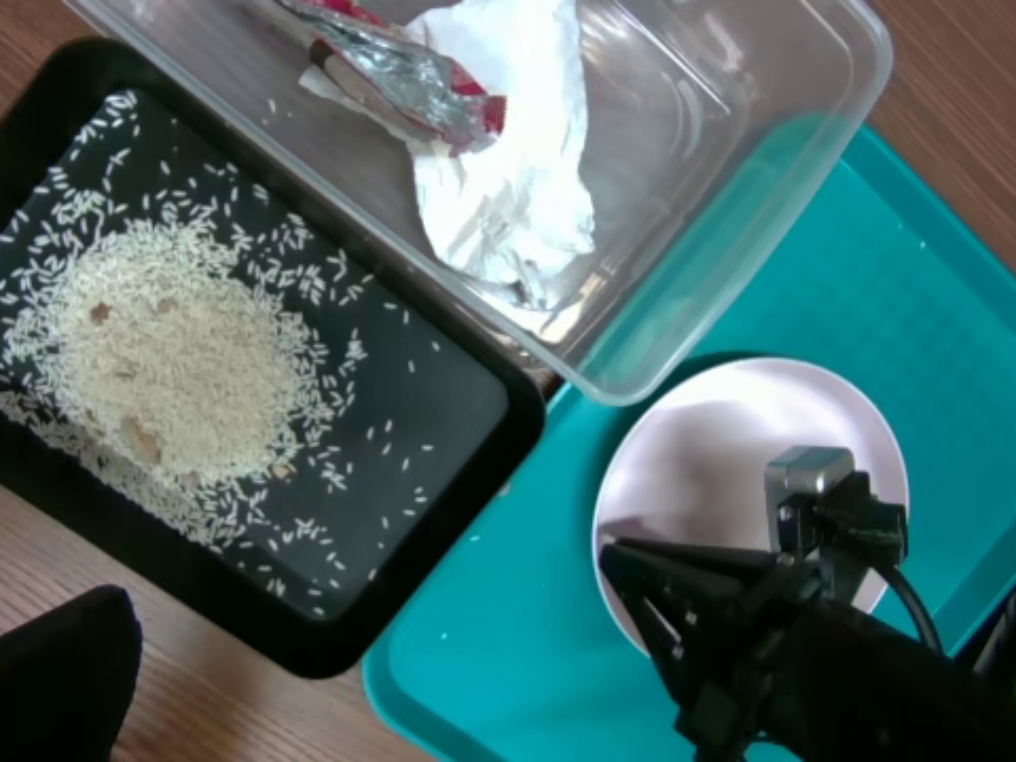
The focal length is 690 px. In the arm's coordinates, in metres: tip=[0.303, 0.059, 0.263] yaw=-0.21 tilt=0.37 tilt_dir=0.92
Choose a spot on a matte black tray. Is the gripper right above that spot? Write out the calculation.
Matte black tray: pixel (460, 403)
Going straight down, the gripper lands at: (385, 383)
Offset right in the picture ≈ 0.040 m
Offset up in the picture ≈ -0.011 m
Picture right, in the arm's axes = (cos(yaw), sin(yaw)) = (cos(-0.21), sin(-0.21)) = (0.978, -0.208)
Picture up, in the arm's axes = (-sin(yaw), cos(yaw)) = (0.208, 0.978)
Move = offset right × picture right + offset up × picture up = 0.040 × (0.978, -0.208) + (-0.011) × (0.208, 0.978) = (0.037, -0.019) m
Goal = tip + move = (0.303, 0.059) + (0.037, -0.019) = (0.340, 0.040) m
Length of the move = √(0.037² + (-0.019)²) = 0.042 m
Lined up (within 0.02 m)? 0.042 ≥ 0.02, so no
